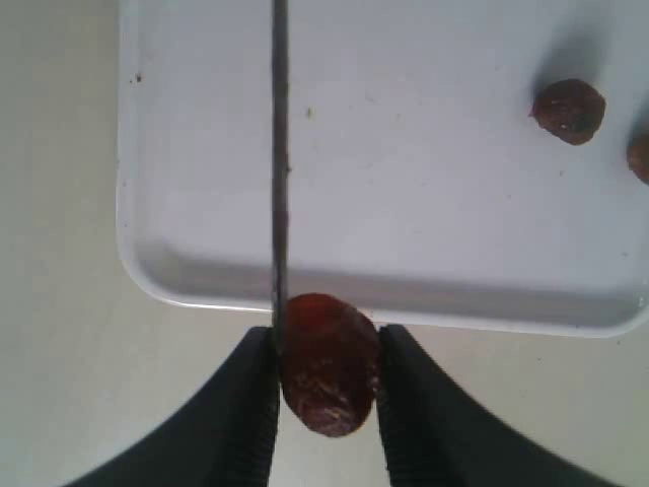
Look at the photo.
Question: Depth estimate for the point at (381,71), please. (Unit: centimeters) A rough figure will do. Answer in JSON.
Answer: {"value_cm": 21}

